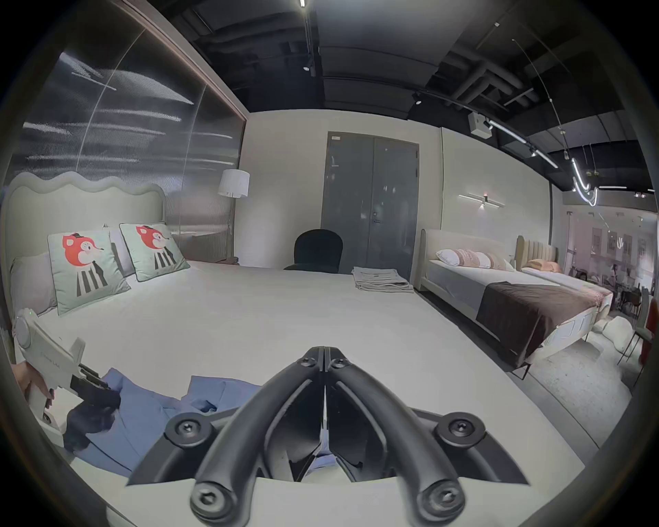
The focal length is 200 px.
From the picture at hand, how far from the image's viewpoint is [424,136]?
2.471 m

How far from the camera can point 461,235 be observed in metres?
2.556

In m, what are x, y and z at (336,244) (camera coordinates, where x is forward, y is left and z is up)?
(1.911, -0.065, 0.202)

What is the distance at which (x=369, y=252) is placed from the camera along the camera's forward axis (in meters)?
2.830

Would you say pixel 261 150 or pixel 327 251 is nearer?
pixel 327 251

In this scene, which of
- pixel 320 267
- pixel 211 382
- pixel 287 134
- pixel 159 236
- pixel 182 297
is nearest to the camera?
pixel 211 382

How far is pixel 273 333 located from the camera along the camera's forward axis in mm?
504

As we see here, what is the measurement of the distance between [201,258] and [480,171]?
450.3 cm

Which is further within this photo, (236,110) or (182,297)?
(236,110)

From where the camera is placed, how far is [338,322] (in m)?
0.600

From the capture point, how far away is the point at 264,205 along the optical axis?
8.749 ft

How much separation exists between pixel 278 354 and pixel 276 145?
3.000m

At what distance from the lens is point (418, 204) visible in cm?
268.1

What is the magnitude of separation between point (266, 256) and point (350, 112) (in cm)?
259.9

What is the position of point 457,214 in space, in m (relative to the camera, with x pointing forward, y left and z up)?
(2.649, -2.067, 0.807)

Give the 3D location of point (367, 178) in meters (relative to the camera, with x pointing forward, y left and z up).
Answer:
(2.631, -0.555, 1.247)

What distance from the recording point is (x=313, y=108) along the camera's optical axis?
95.16 inches

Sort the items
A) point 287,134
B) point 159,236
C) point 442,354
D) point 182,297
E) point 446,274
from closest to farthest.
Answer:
point 442,354 → point 182,297 → point 159,236 → point 446,274 → point 287,134

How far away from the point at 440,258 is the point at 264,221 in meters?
2.562

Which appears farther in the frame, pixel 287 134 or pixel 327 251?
pixel 287 134

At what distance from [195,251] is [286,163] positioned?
1.752m

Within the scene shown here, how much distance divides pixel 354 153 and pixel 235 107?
1.937 meters

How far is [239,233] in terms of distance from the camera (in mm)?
2706
